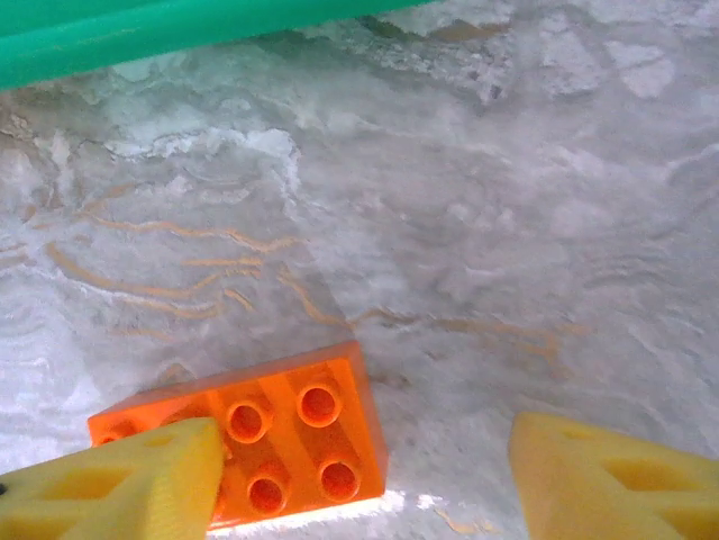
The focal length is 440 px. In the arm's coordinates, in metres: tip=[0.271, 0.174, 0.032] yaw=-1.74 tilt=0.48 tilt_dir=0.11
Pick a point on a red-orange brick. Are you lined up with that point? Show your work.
Red-orange brick: pixel (280, 444)
Going straight down, the gripper lands at: (366, 436)
Offset right in the image ≈ -0.018 m
Offset up in the image ≈ -0.002 m
Image right, in the arm's axes = (cos(yaw), sin(yaw)) = (cos(-1.74), sin(-1.74)) = (-0.168, -0.986)
Image up, in the arm's axes = (-sin(yaw), cos(yaw)) = (0.986, -0.168)
Move = offset right × image right + offset up × image up = -0.018 × (-0.168, -0.986) + (-0.002) × (0.986, -0.168) = (0.001, 0.018) m
New position = tip + move = (0.271, 0.174) + (0.001, 0.018) = (0.272, 0.192) m
Distance to move = √(0.001² + 0.018²) = 0.018 m
Lined up (within 0.02 m)? 0.018 < 0.02, so yes
